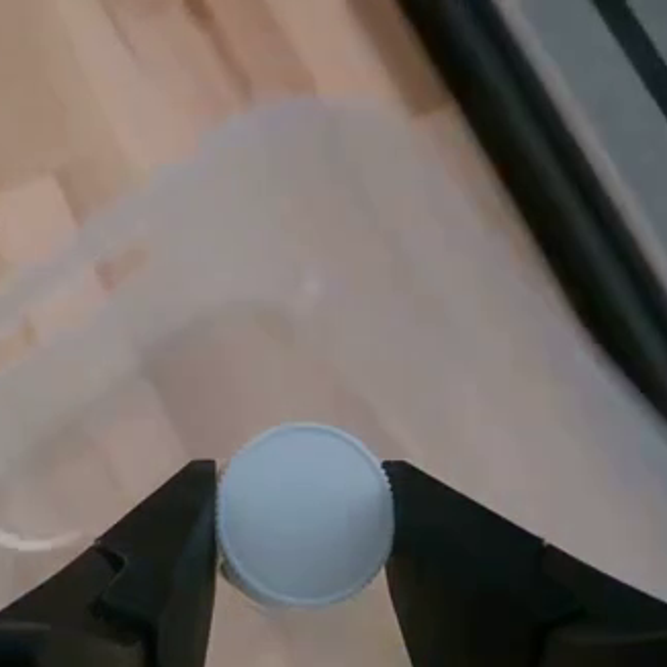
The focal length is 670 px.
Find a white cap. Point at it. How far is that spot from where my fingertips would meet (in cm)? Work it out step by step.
Where the fingertips would meet: pixel (310, 486), depth ~ 10.9 cm
White cap: pixel (303, 498), depth ~ 9.5 cm
Forward = object depth - fingertip depth = 9.5 - 10.9 = -1.4 cm
Right of the fingertips ~ -0.2 cm
Down from the fingertips ~ -0.1 cm
Straight-line distance = sqrt(forward**2 + right**2 + down**2) = sqrt((-1.4)**2 + (-0.2)**2 + (-0.1)**2) = 1.4 cm
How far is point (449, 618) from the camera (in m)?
0.079
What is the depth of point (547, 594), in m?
0.064
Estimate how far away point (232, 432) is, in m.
0.194
